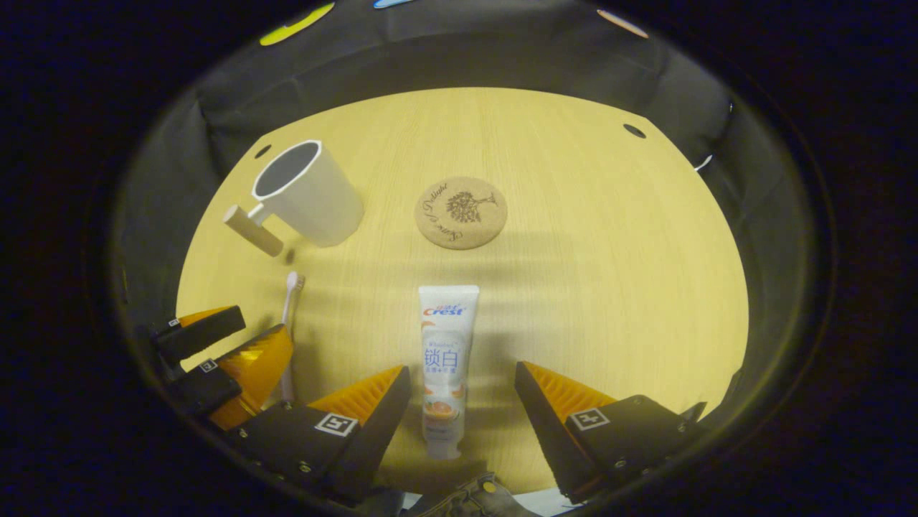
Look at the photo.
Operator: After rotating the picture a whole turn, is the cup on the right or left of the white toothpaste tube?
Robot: left
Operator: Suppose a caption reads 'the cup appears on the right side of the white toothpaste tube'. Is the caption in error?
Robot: yes
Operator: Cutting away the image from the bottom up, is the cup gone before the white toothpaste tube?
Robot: no
